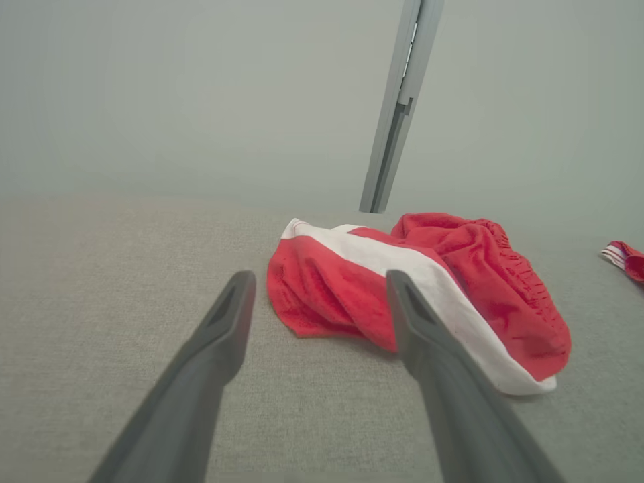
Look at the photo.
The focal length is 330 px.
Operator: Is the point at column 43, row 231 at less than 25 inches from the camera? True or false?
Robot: True
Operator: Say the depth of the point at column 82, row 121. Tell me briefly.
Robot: The point at column 82, row 121 has a depth from the camera of 631 millimetres.
